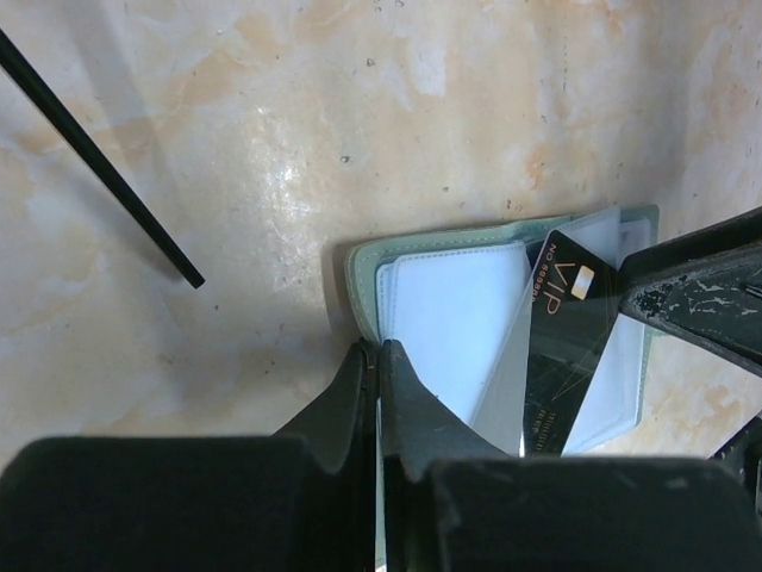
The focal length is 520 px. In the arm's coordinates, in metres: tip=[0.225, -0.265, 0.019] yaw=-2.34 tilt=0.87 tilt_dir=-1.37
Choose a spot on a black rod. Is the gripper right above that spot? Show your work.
Black rod: pixel (11, 58)
Going straight down, the gripper lands at: (367, 347)
Error right in the picture ~ -0.080 m
Error up in the picture ~ 0.071 m
Picture right, in the arm's axes = (cos(yaw), sin(yaw)) = (cos(-2.34), sin(-2.34)) = (-0.696, -0.718)
Picture up, in the arm's axes = (-sin(yaw), cos(yaw)) = (0.718, -0.696)
Move = error right * picture right + error up * picture up = -0.080 * (-0.696, -0.718) + 0.071 * (0.718, -0.696) = (0.107, 0.008) m
Target = tip + move = (0.225, -0.265) + (0.107, 0.008) = (0.332, -0.257) m
Length of the move = sqrt(0.107**2 + 0.008**2) = 0.107 m
Lined up (within 0.02 m)? 0.107 >= 0.02, so no
